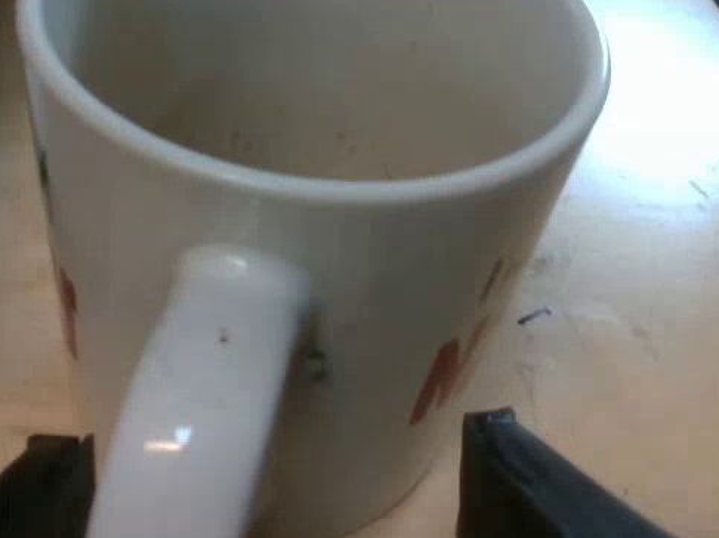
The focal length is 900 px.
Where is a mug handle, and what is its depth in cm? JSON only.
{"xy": [170, 510], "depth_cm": 9.1}
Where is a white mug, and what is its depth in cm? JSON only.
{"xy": [312, 123], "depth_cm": 18.0}
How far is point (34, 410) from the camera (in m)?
0.188
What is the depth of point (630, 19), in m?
0.320
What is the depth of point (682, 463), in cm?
19.7
